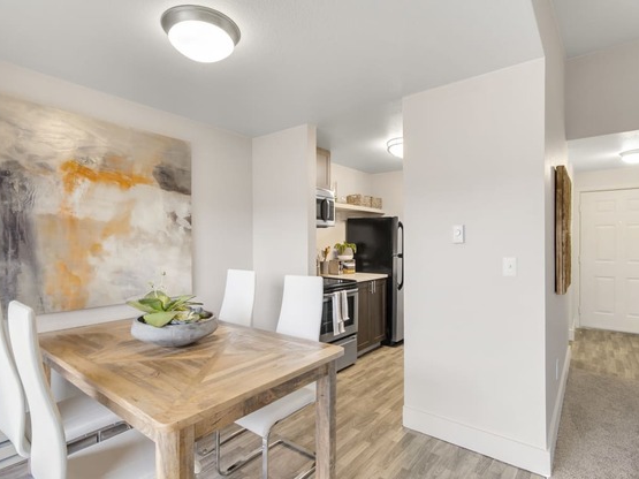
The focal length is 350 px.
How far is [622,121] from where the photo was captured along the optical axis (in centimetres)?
301

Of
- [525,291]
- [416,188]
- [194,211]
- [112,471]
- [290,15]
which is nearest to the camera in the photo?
[112,471]

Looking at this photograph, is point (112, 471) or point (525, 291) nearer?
point (112, 471)

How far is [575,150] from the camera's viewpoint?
11.9 ft

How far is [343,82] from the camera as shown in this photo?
2.33 meters

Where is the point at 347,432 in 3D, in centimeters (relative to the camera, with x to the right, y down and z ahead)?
(18, 131, 238)

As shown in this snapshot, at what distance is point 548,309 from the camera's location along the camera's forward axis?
6.96ft

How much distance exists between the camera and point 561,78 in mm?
2789

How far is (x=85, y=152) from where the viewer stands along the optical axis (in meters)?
2.30

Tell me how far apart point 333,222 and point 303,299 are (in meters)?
1.72

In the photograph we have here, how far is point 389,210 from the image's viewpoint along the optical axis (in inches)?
211

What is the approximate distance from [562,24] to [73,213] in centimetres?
368

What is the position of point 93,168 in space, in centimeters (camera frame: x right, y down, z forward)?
(-155, -49, 234)

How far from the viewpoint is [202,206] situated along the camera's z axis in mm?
3087

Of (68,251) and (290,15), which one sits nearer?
(290,15)

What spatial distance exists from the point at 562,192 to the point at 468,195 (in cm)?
73

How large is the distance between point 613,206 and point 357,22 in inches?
197

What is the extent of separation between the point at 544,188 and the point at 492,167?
1.00 feet

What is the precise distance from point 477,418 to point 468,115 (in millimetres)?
1919

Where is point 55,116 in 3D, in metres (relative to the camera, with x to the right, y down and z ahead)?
(-1.69, -0.79, 2.17)

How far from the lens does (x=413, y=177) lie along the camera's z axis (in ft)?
8.20

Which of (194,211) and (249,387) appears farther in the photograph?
(194,211)

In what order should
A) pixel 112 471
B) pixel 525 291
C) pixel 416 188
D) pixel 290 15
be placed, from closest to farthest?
pixel 112 471 → pixel 290 15 → pixel 525 291 → pixel 416 188
